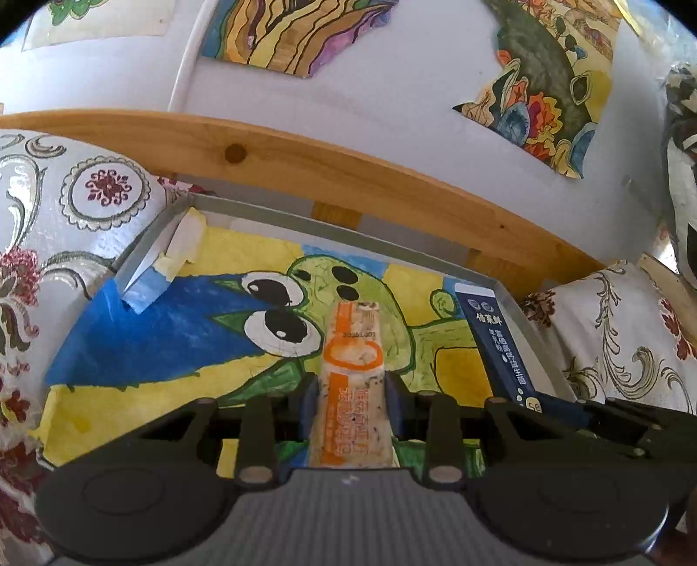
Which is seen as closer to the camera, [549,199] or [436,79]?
[436,79]

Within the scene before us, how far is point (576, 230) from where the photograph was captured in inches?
16.76

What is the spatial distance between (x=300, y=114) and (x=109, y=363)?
295 mm

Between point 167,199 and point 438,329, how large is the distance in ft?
0.862

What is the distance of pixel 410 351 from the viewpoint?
255 millimetres

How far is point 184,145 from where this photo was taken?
0.236m

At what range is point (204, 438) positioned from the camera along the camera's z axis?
0.239 ft

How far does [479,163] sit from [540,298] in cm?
18.1

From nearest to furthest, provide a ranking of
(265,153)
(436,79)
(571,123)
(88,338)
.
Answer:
(88,338) < (265,153) < (436,79) < (571,123)

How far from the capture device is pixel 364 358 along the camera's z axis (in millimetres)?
155

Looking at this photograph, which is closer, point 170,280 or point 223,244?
point 170,280

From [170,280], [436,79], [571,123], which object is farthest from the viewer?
[571,123]

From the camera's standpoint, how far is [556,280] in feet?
1.230

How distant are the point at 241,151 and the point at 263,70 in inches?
4.35

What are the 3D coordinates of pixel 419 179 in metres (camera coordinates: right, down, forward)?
(0.065, -0.118, 0.290)

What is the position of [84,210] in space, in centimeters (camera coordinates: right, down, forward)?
(-17.1, -5.9, 14.8)

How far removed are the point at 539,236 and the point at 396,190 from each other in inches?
7.62

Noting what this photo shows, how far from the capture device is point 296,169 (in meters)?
0.269

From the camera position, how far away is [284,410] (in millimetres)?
100

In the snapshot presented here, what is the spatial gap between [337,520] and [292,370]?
0.158 metres

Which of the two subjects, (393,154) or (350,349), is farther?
(393,154)

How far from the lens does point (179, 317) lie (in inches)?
7.62

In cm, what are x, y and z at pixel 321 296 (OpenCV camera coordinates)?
(-2.5, -0.5, 26.6)
